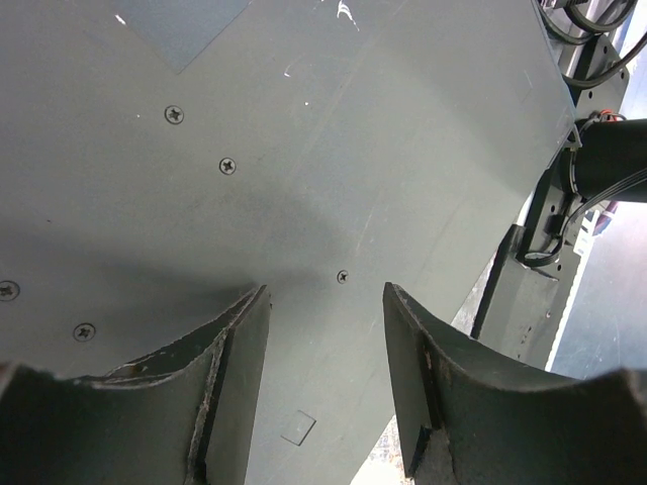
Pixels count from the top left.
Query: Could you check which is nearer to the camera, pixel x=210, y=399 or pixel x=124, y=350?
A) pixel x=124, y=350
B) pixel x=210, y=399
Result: B)
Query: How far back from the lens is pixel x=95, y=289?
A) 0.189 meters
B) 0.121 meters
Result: B)
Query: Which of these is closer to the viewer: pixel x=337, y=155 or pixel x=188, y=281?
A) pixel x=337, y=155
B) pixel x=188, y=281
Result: B)
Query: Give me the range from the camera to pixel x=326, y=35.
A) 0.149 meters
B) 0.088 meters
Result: A)
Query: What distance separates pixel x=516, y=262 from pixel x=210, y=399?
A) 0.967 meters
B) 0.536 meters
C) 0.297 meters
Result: C)
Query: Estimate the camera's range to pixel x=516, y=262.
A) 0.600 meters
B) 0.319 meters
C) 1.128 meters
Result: B)
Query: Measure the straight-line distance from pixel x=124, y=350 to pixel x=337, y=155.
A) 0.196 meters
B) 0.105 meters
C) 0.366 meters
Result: B)
